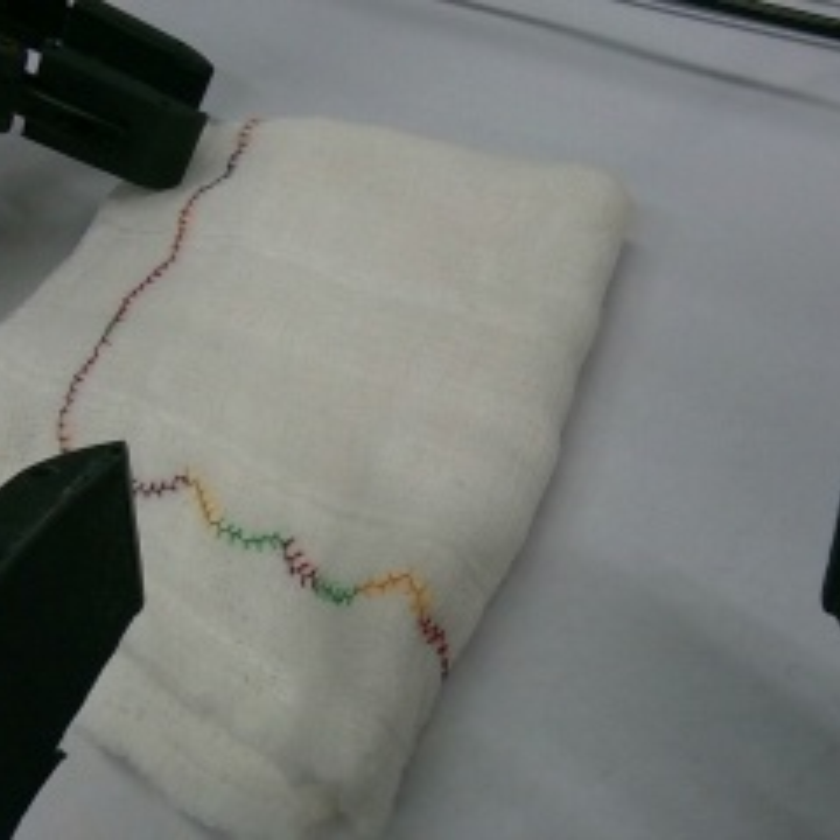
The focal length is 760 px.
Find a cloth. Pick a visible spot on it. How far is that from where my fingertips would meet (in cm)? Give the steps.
Where the fingertips would meet: at (471, 464), depth ~ 11.2 cm
Cloth: at (313, 320), depth ~ 16.1 cm
Forward = object depth - fingertip depth = 16.1 - 11.2 = 4.9 cm
Right of the fingertips ~ -3.0 cm
Down from the fingertips ~ -2.7 cm
Distance = sqrt(forward**2 + right**2 + down**2) = sqrt(4.9**2 + (-3.0)**2 + (-2.7)**2) = 6.3 cm
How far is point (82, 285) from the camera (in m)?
0.187
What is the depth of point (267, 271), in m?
0.172
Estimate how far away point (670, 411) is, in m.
0.150
